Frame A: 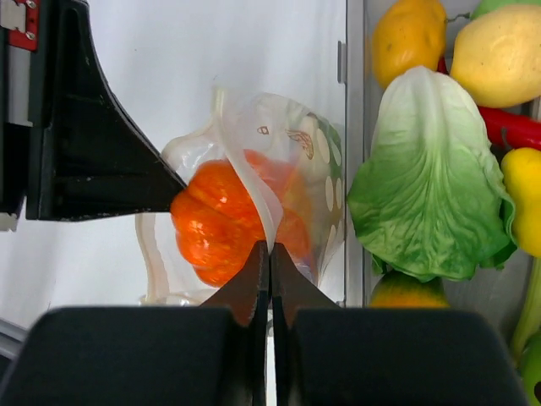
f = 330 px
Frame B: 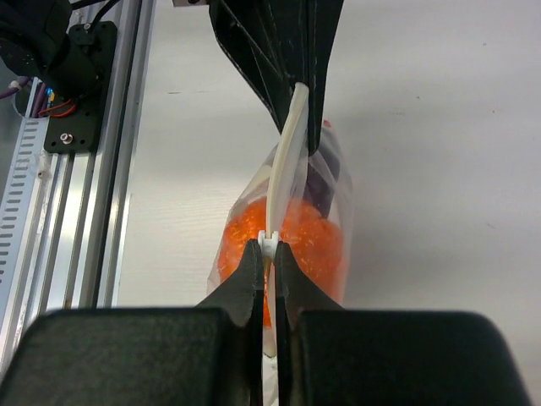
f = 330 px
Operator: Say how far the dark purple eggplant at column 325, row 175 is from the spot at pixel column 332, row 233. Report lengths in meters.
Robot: Roughly 0.037 m.
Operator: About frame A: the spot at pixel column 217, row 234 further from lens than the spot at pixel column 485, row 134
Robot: No.
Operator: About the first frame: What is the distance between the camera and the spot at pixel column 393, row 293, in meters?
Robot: Roughly 0.262 m.
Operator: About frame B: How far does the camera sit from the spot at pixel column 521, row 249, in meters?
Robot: Roughly 0.319 m.
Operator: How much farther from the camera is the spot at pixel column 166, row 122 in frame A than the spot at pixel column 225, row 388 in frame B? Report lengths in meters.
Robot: 0.380 m.
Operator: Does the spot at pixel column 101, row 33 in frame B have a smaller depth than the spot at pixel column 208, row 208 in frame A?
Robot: No.
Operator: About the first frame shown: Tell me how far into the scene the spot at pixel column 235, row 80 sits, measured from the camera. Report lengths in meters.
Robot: Roughly 0.399 m.
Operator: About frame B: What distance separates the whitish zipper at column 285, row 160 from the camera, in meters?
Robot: Roughly 0.149 m.
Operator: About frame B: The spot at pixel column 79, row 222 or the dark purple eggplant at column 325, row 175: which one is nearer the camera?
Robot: The dark purple eggplant at column 325, row 175.
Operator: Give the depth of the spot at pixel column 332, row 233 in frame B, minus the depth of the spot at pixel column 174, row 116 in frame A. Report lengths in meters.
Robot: -0.239 m.
